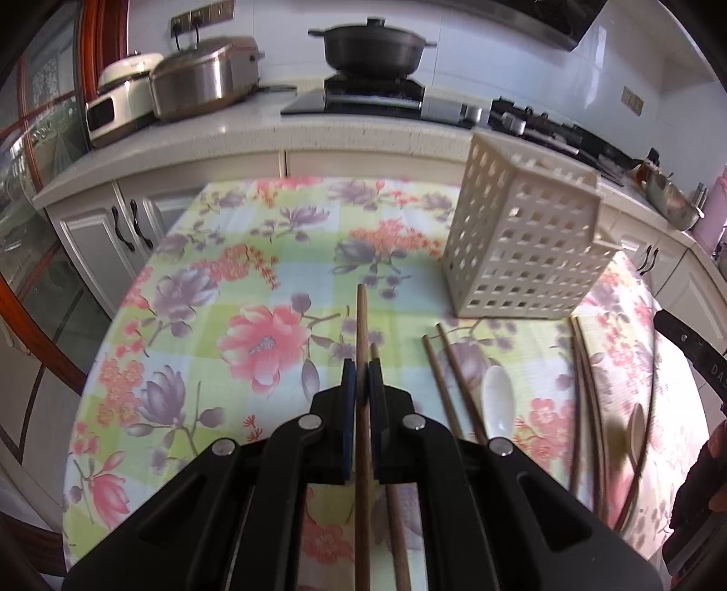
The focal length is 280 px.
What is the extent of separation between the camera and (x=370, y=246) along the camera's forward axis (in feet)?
1.004

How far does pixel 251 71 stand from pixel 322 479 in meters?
0.849

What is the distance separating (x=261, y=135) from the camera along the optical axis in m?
0.345

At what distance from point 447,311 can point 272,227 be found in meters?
0.224

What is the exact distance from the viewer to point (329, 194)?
0.383 m

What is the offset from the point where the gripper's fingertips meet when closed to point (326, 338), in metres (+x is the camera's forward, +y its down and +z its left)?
(0.092, -0.003, 0.029)

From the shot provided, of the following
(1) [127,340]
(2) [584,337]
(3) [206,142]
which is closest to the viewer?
(1) [127,340]

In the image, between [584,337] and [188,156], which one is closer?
[584,337]

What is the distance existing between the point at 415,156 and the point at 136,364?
44.5cm

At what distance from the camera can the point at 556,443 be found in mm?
164

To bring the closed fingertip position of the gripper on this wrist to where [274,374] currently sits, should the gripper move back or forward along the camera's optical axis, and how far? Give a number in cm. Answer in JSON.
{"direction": "forward", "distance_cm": 6.8}

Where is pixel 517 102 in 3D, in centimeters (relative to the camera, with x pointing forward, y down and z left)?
(72.8, -72.6, -57.1)

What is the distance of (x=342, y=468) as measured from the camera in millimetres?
67

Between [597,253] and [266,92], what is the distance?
3.029ft

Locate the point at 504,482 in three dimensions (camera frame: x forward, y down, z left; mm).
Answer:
(52, 45, -35)

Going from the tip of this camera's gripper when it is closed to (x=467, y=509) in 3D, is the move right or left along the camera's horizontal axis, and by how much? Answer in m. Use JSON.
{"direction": "right", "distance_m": 0.023}

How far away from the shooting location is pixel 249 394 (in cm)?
18.5

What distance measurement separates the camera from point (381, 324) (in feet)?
0.773

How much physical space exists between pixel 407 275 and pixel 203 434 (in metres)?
0.231

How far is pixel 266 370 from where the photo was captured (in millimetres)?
200

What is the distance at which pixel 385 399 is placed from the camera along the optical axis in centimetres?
9.5

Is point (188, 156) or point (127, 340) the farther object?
point (188, 156)

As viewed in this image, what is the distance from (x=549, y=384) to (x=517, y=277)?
0.102m

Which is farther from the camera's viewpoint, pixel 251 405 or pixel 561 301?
pixel 561 301

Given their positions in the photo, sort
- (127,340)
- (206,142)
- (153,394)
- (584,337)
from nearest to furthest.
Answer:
(153,394) < (127,340) < (584,337) < (206,142)

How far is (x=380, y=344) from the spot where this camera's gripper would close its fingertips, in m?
0.094

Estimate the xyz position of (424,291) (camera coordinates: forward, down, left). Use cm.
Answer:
(26.5, -0.7, -5.9)
